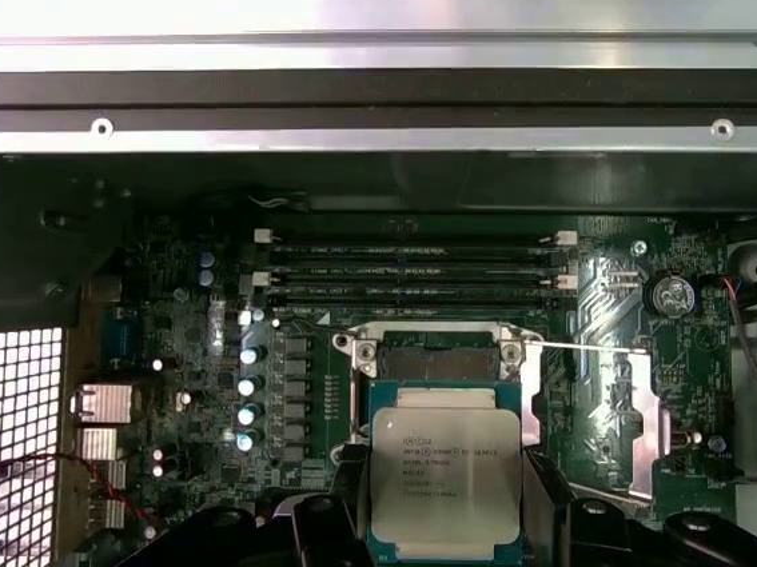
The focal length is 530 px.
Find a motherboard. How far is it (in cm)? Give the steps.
Location: (258, 332)
Edges: (98, 377), (729, 359)
Apparent size = sqrt((729 - 98)^2 + (377 - 359)^2) = 631 px
Actual size ≈ 30.0 cm
Depth = focal length * actual size / apparent size = 530 * 30.0 / 631 = 25.2 cm
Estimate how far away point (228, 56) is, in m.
0.30
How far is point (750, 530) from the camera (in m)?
0.26
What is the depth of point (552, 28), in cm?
29.5
